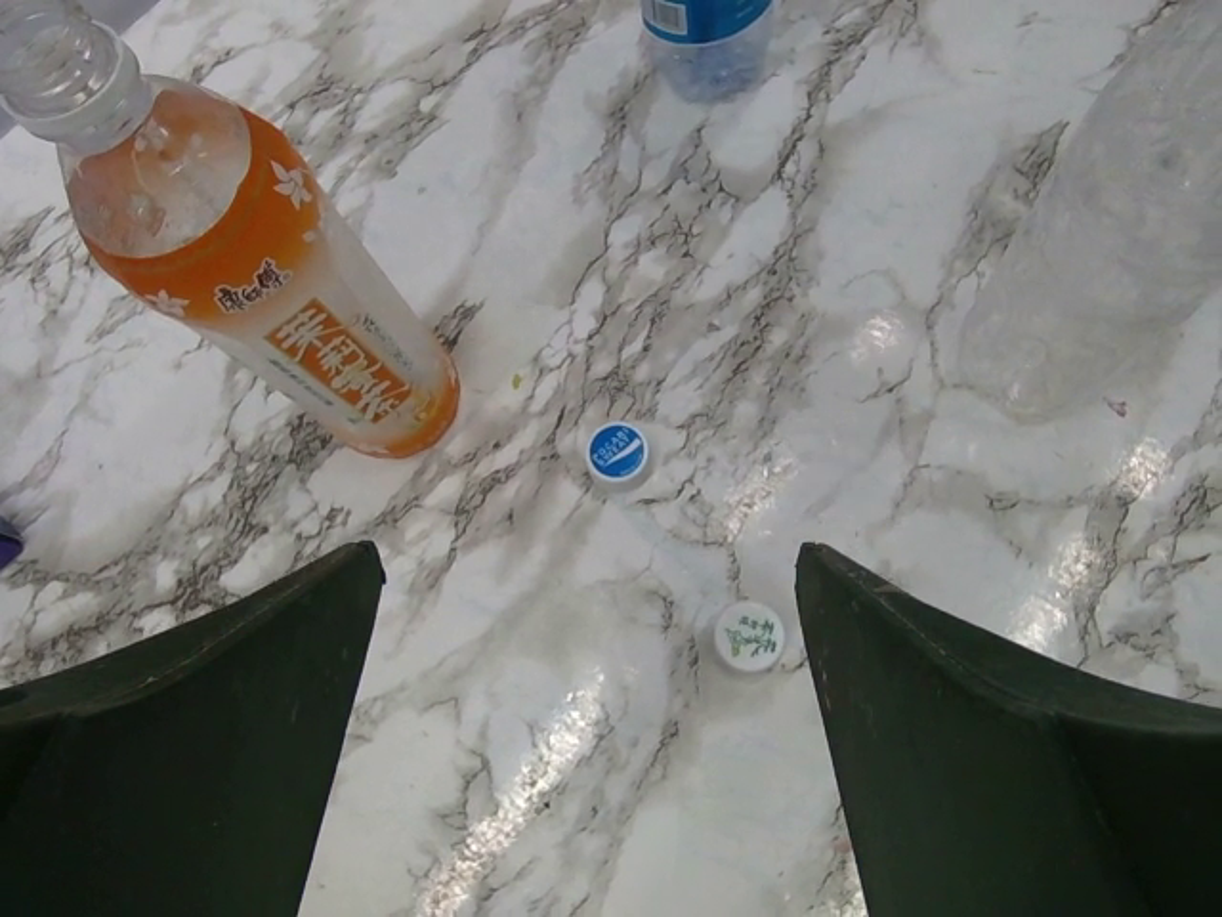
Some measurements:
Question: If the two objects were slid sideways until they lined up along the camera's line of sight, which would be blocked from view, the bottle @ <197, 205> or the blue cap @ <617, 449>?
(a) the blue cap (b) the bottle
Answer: (a) the blue cap

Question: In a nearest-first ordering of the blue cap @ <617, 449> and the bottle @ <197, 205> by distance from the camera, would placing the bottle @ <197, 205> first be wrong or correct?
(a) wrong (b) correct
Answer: (b) correct

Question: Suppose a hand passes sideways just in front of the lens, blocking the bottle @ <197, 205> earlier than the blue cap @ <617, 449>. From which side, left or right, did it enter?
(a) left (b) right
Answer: (a) left

